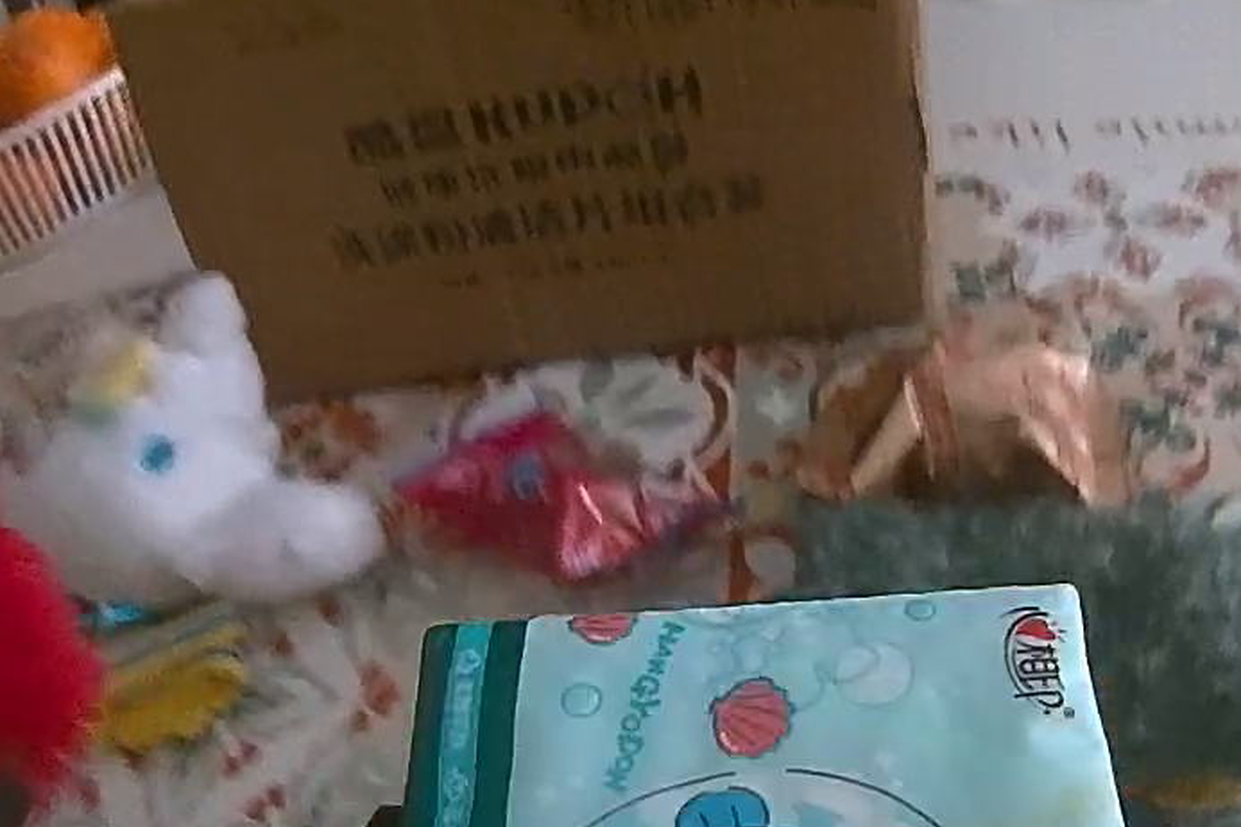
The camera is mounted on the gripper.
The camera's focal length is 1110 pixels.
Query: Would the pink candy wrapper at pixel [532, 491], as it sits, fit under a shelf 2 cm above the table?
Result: No
